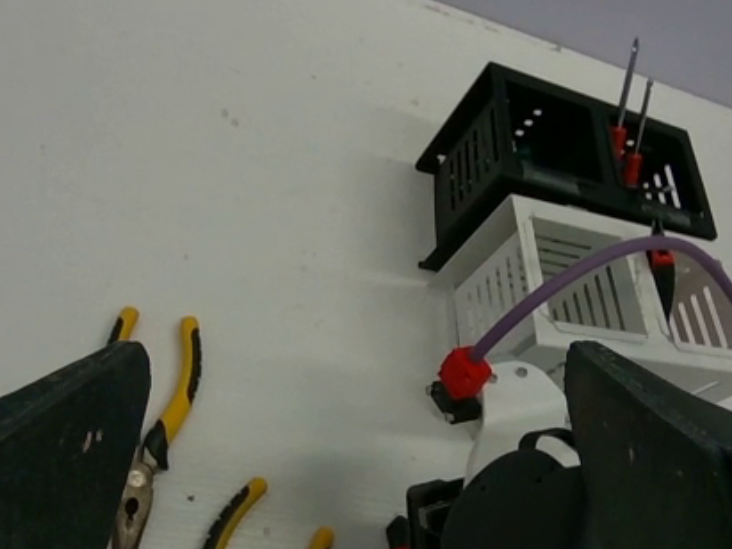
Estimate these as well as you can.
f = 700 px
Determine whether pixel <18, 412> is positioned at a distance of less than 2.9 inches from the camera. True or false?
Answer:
False.
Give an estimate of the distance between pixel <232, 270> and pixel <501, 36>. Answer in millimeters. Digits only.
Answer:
436
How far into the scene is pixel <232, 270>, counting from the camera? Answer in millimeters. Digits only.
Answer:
488
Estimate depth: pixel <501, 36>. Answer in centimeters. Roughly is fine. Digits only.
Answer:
75
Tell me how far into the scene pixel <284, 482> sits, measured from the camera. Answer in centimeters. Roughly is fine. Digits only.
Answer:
43
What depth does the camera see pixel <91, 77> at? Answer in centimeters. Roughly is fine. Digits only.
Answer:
52
